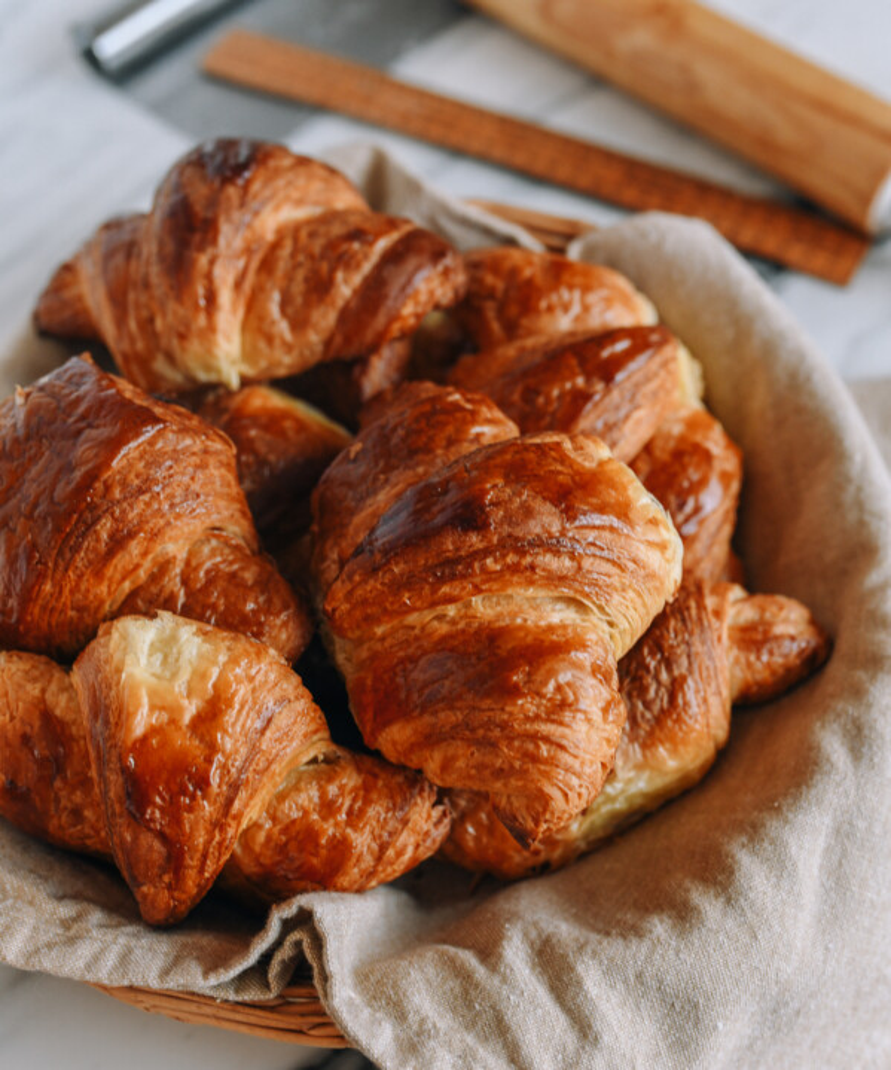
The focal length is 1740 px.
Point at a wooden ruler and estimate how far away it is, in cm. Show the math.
Location: (539, 151)
Edges: (213, 48), (860, 258)
Apparent size = sqrt((860 - 213)^2 + (258 - 48)^2) = 680 px
True size: about 30.8 cm
Depth = focal length * true size / apparent size = 1740 * 30.8 / 680 = 78.8 cm
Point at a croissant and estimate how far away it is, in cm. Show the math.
Location: (493, 607)
Edges: (444, 389), (537, 835)
Apparent size = sqrt((537 - 444)^2 + (835 - 389)^2) = 456 px
True size: about 12.7 cm
Depth = focal length * true size / apparent size = 1740 * 12.7 / 456 = 48.5 cm
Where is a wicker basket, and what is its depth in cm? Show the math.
Location: (246, 1017)
Edges: (94, 987), (335, 1026)
Apparent size = sqrt((335 - 94)^2 + (1026 - 987)^2) = 244 px
True size: about 6.9 cm
Depth = focal length * true size / apparent size = 1740 * 6.9 / 244 = 49.2 cm
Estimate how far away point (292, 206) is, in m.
0.572
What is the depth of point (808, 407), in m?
0.590
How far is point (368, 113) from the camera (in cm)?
79.8
